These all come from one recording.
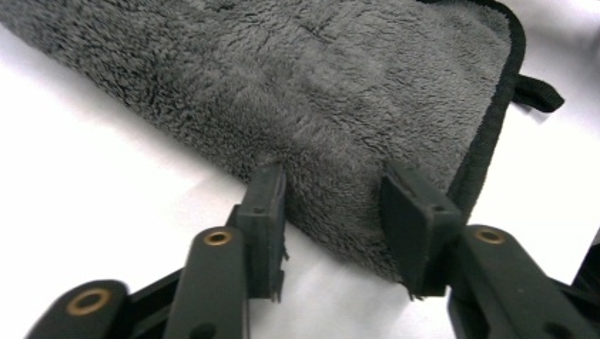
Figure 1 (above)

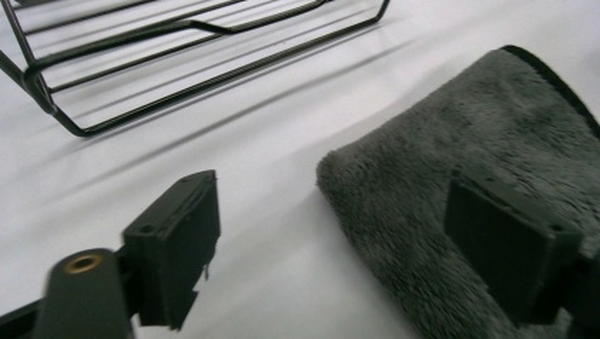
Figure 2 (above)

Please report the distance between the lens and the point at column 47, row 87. Maybe 0.160 m.
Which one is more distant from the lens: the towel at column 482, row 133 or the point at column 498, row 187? I think the towel at column 482, row 133.
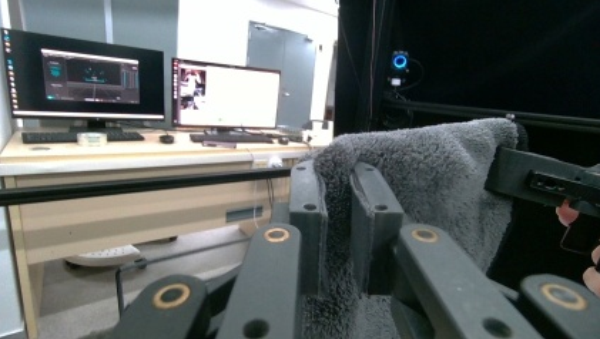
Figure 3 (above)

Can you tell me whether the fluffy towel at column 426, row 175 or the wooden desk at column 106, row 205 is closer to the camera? Should be the fluffy towel.
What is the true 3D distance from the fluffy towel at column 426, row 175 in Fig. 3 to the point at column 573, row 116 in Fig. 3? roughly 1.187 m
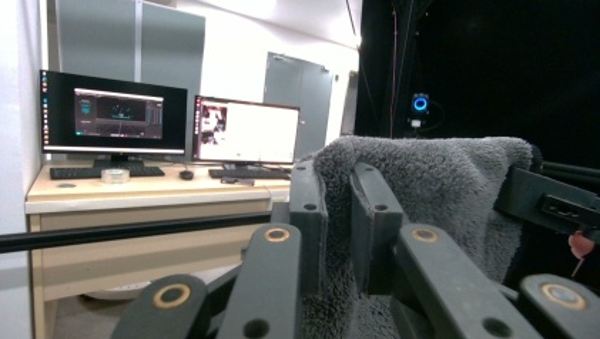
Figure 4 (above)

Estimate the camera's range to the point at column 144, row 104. Around 1.534 m.
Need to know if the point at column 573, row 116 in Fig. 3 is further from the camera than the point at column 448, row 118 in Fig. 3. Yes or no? No.
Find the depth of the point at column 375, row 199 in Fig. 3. It's about 0.082 m away.
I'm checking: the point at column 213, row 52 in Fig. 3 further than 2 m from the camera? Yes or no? Yes.
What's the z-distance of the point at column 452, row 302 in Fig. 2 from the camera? About 0.118 m.
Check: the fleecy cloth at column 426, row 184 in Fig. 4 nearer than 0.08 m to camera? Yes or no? No.
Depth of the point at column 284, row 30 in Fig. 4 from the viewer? Estimated at 4.416 m.
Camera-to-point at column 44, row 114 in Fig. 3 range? About 1.365 m from the camera.
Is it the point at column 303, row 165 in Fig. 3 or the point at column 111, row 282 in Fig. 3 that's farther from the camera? The point at column 111, row 282 in Fig. 3 is more distant.
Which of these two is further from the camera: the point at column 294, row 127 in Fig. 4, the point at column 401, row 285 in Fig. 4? The point at column 294, row 127 in Fig. 4.
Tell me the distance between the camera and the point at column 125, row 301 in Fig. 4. I'd estimate 1.668 m.
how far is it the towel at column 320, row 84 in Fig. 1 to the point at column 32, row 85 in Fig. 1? I get 0.107 m.
